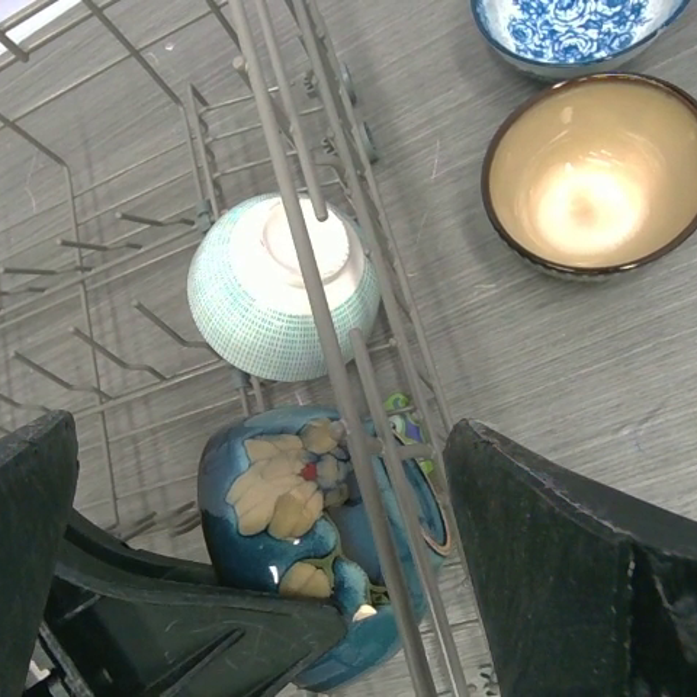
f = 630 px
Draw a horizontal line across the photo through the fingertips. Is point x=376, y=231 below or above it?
above
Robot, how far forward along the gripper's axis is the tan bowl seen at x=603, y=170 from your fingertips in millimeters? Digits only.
231
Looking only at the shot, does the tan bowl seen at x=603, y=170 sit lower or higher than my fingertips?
higher
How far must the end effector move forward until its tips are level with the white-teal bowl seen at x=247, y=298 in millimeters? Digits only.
145
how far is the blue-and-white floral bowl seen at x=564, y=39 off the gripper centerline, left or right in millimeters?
187 right
